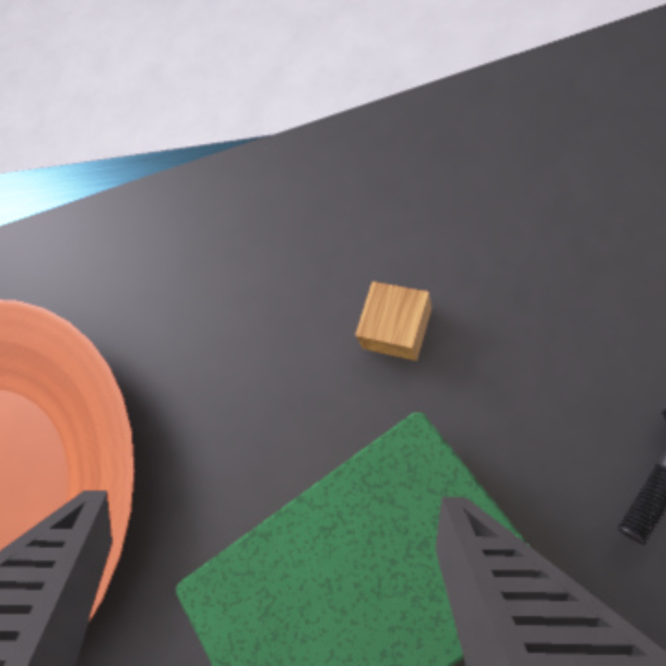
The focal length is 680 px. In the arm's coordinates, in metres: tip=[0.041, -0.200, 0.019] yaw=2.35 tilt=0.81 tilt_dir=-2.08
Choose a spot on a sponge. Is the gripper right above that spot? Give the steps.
Sponge: at (343, 567)
Where the gripper would land if lowered straight down: (364, 553)
Offset right in the picture: about -0.008 m
Offset up in the picture: about -0.004 m
Picture right, in the arm's axes = (cos(yaw), sin(yaw)) = (cos(2.35), sin(2.35)) = (-0.703, 0.711)
Picture up, in the arm's axes = (-sin(yaw), cos(yaw)) = (-0.711, -0.703)
Move = offset right * picture right + offset up * picture up = -0.008 * (-0.703, 0.711) + (-0.004) * (-0.711, -0.703) = (0.008, -0.003) m
Goal = tip + move = (0.041, -0.200) + (0.008, -0.003) = (0.049, -0.203) m
Length of the move = sqrt(0.008^2 + (-0.003)^2) = 0.009 m
Lined up (within 0.02 m)? 0.009 < 0.02, so yes
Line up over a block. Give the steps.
Block: at (394, 320)
Where the gripper would land if lowered straight down: (364, 553)
Offset right in the picture: about 0.012 m
Offset up in the picture: about 0.092 m
Picture right, in the arm's axes = (cos(yaw), sin(yaw)) = (cos(2.35), sin(2.35)) = (-0.703, 0.711)
Picture up, in the arm's axes = (-sin(yaw), cos(yaw)) = (-0.711, -0.703)
Move = offset right * picture right + offset up * picture up = 0.012 * (-0.703, 0.711) + 0.092 * (-0.711, -0.703) = (-0.074, -0.056) m
Goal = tip + move = (0.041, -0.200) + (-0.074, -0.056) = (-0.033, -0.256) m
Length of the move = sqrt((-0.074)^2 + (-0.056)^2) = 0.093 m
Lined up to begin with (within 0.02 m)? 0.093 >= 0.02, so no
